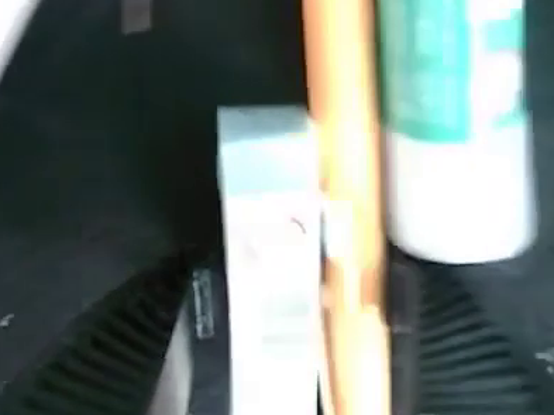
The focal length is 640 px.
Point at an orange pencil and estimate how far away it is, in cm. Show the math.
Position in the image: (340, 99)
Edge pixels: (316, 156), (380, 153)
Size in pixels = √((380 − 316)² + (156 − 153)²) = 64 px
Actual size ≈ 1.2 cm
Depth = focal length × actual size ÷ size in pixels = 640 × 1.2 ÷ 64 = 12.0 cm
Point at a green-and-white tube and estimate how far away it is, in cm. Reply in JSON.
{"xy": [453, 28], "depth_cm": 10.3}
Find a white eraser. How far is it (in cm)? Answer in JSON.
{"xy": [269, 268], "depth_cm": 12.0}
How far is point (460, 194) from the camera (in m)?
0.114
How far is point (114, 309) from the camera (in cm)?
10.5
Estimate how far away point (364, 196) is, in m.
0.121
